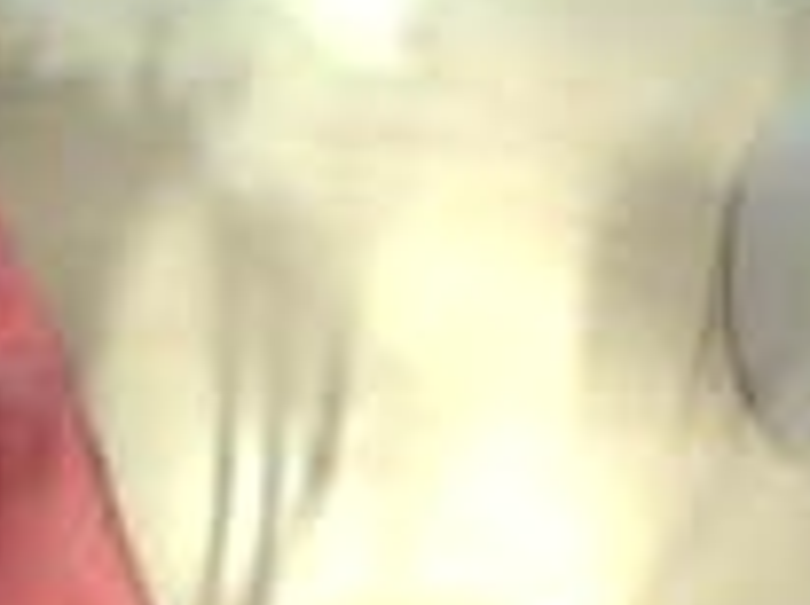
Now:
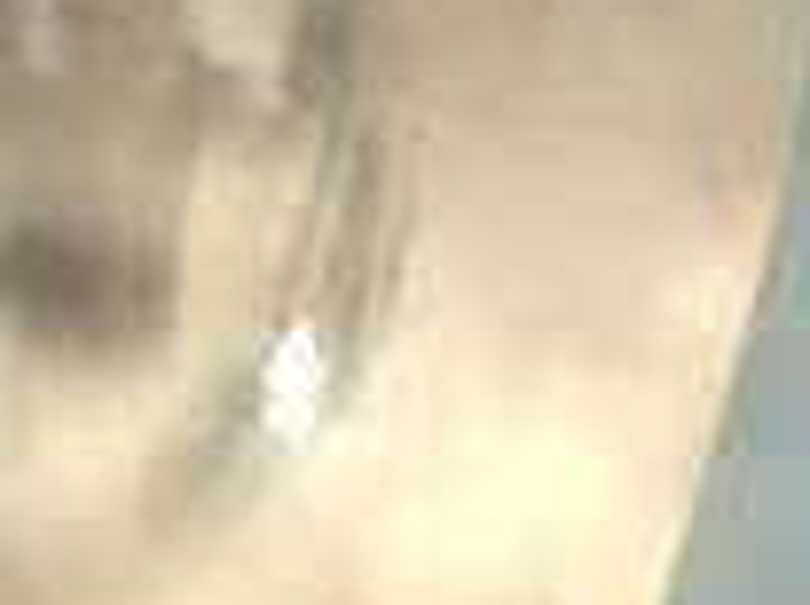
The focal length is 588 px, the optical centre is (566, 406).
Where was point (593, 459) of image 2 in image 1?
out of view
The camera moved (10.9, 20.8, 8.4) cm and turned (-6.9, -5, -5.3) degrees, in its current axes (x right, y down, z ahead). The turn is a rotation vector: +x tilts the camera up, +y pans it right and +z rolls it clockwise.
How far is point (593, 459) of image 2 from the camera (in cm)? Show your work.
In image 1: out of view, so can't triangulate
Depth by eye: about 21.2 cm
